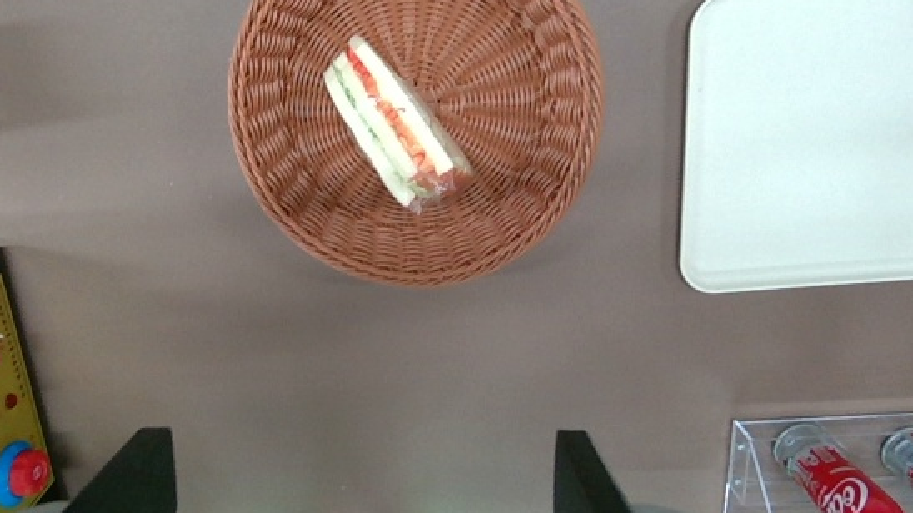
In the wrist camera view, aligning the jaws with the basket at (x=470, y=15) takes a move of 2.2 inches to the right and 6.5 inches up.
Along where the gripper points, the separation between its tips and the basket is 15.3 inches.
